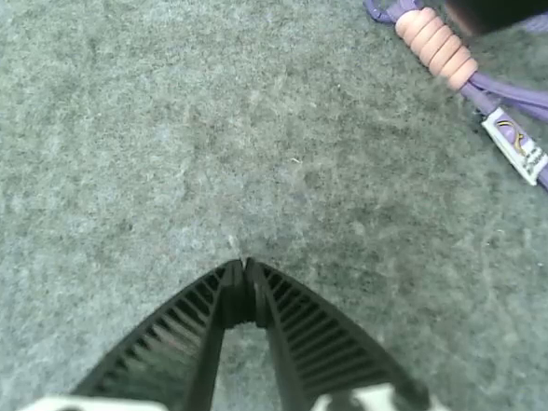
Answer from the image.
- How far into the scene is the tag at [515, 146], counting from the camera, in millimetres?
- around 170 mm
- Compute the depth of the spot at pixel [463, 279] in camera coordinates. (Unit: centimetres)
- around 15.9 cm
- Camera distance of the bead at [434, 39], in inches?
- around 7.0 in
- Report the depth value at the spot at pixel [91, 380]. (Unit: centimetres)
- around 8.0 cm
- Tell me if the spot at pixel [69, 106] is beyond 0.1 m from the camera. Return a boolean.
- true
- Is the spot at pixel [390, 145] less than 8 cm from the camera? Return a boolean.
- false
